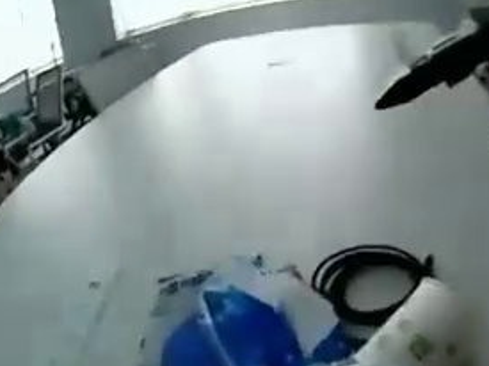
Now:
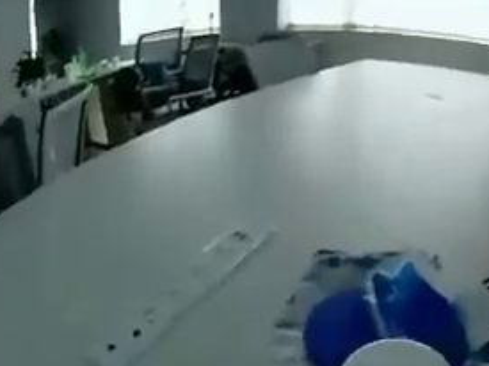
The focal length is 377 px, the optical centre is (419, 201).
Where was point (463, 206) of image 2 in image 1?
[296, 181]
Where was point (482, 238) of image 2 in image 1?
[319, 212]
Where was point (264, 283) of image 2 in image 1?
[120, 330]
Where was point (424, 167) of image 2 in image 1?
[254, 149]
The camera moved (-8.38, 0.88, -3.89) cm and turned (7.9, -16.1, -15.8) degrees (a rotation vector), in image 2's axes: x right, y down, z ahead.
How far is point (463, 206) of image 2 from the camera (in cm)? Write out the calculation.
In image 1: (296, 181)
Lens distortion: too large to triangulate
Depth ≈ 54.1 cm
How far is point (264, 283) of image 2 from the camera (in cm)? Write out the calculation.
In image 1: (120, 330)
Lens distortion: too large to triangulate
Depth ≈ 39.1 cm
